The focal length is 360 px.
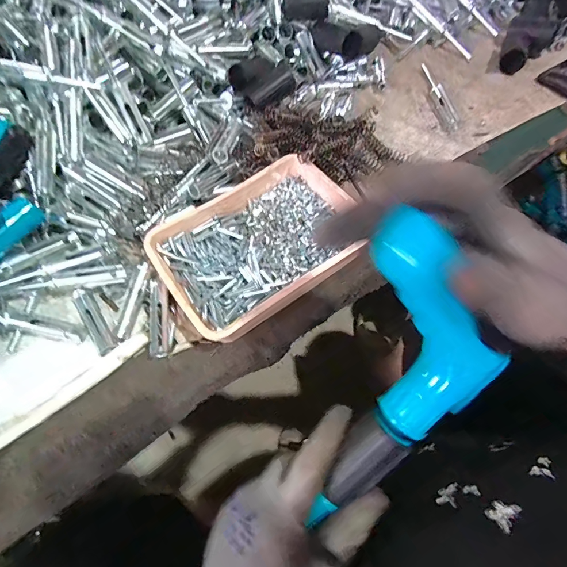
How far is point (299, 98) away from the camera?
0.500 metres

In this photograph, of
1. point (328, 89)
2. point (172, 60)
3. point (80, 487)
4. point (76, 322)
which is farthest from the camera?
point (328, 89)

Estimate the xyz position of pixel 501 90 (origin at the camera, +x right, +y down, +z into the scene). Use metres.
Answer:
(0.309, -0.273, 0.518)

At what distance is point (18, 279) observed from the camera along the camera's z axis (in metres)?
0.368

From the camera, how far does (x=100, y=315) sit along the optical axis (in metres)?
0.350

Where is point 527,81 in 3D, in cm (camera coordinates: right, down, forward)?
(34.9, -28.9, 52.4)

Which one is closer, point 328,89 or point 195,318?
point 195,318

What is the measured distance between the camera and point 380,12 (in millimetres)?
622

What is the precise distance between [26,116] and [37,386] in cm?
29.5

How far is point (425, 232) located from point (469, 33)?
1.987 ft

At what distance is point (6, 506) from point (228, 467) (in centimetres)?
59.0

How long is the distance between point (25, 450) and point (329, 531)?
0.256m

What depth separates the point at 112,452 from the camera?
0.303m

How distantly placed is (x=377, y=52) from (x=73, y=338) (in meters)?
0.591

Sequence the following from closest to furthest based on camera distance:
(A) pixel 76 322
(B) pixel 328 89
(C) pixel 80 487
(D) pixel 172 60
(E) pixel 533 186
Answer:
(C) pixel 80 487
(A) pixel 76 322
(D) pixel 172 60
(B) pixel 328 89
(E) pixel 533 186

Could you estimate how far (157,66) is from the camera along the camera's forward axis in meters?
0.459

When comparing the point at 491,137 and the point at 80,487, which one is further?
the point at 491,137

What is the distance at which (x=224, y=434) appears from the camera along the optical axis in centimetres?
84.8

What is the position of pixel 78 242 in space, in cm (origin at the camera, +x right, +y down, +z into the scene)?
(-22.0, -4.3, 38.5)

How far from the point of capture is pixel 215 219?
0.386 meters

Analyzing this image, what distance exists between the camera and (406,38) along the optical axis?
22.60 inches

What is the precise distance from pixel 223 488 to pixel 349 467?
64.8cm

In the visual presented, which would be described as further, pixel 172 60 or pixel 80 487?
pixel 172 60
